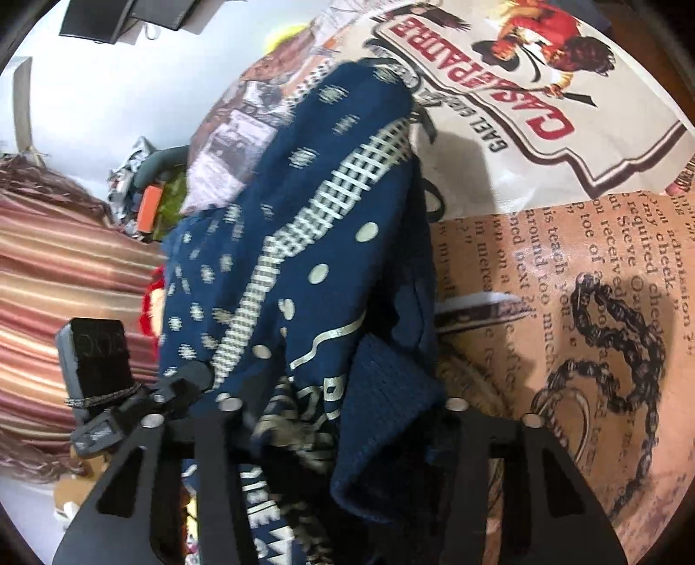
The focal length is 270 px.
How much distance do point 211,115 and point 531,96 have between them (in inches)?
23.39

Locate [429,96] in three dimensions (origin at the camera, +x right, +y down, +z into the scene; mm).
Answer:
(87, -184, 200)

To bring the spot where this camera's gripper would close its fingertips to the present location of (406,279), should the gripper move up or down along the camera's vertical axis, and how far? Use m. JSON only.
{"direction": "up", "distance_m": 0.039}

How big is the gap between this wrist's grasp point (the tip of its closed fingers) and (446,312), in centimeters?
6.0

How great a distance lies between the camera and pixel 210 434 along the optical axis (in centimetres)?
6.3

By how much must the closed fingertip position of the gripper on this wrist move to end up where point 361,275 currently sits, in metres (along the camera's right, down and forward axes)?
(0.006, -0.040, -0.037)

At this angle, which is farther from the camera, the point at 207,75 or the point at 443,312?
the point at 207,75

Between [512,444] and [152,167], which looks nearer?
[512,444]

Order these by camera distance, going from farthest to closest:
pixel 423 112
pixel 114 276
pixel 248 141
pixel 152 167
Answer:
1. pixel 114 276
2. pixel 152 167
3. pixel 248 141
4. pixel 423 112

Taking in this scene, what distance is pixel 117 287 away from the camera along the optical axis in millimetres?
1399

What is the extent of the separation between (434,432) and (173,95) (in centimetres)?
166.1

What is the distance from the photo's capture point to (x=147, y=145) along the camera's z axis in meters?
1.21

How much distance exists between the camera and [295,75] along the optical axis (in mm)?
366

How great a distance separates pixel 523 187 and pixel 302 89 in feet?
1.31

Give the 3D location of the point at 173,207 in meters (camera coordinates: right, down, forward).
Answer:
(-0.967, -0.462, 1.304)

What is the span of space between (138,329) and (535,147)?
195.1 centimetres

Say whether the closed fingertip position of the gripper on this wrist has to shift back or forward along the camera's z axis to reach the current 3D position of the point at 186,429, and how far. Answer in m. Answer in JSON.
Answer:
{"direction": "back", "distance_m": 0.060}

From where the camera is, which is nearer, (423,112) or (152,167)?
(423,112)

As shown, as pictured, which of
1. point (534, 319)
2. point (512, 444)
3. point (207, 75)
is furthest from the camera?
point (207, 75)

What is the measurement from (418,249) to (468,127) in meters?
0.11

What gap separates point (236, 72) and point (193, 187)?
972 mm

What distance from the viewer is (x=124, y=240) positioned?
1.41m

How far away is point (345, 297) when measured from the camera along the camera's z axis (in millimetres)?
94

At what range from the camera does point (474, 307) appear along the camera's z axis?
125mm

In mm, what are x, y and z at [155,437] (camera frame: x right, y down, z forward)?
(-57, 46, 59)

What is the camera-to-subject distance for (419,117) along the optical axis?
15.6cm

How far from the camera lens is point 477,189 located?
0.13m
